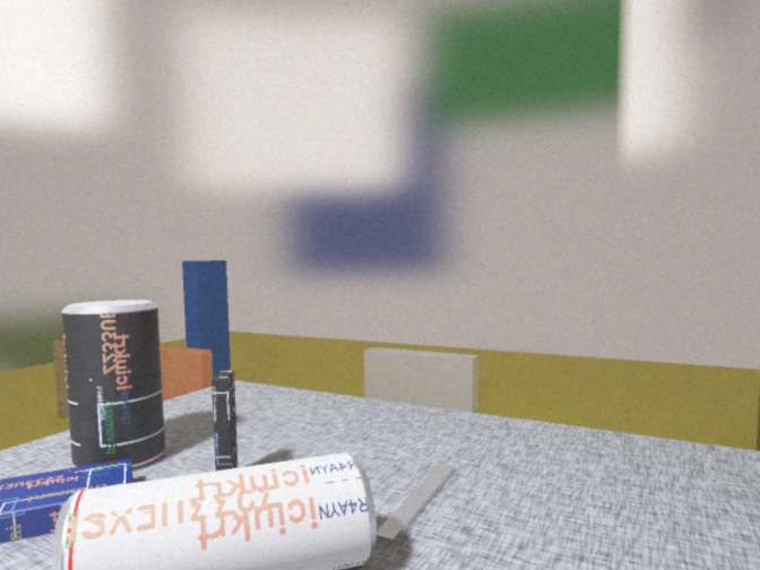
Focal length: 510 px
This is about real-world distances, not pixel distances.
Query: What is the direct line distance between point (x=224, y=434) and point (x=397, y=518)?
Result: 12.3 cm
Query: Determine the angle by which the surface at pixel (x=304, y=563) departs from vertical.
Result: 21 degrees
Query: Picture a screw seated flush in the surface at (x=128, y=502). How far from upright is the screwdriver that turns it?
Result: 22 degrees
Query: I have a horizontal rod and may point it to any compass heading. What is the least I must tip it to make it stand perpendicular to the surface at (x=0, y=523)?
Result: 0 degrees
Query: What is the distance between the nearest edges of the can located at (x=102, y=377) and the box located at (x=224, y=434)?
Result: 6.3 cm
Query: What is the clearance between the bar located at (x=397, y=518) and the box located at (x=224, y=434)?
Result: 10.9 cm
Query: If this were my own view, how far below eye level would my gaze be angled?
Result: 3 degrees
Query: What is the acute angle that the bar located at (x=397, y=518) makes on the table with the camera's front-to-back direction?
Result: 26 degrees
